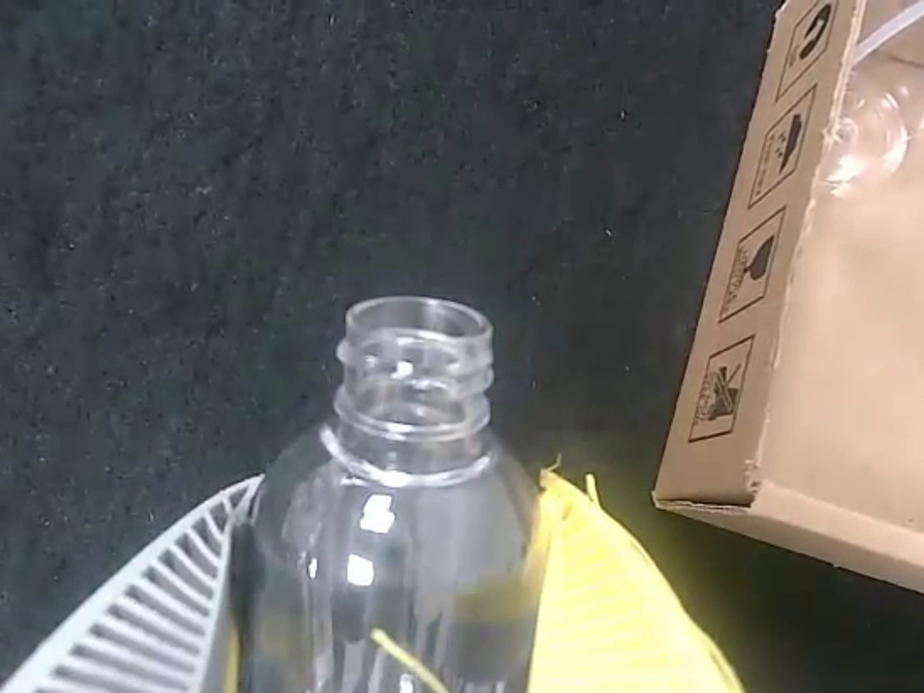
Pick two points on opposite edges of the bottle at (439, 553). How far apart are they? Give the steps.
True size ≈ 4.1 cm
Opposite edges: (257, 553), (543, 553)
Size in the image = 543 − 257 = 286 px
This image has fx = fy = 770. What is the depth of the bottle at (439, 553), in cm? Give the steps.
Distance from the camera = focal length × true size / size in the image = 770 × 4.1 / 286 = 11.0 cm
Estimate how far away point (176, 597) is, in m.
0.100
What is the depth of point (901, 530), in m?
0.143
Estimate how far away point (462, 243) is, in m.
0.203
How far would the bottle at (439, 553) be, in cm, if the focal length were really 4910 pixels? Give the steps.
Distance from the camera = focal length × true size / size in the image = 4910 × 4.1 / 286 = 70.4 cm
